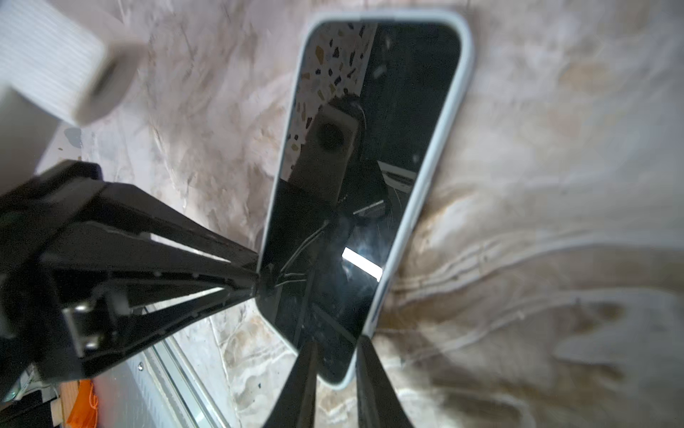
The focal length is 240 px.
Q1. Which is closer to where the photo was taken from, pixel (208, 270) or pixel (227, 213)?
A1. Pixel (208, 270).

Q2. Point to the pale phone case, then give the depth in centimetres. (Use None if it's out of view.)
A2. (428, 178), 8.8cm

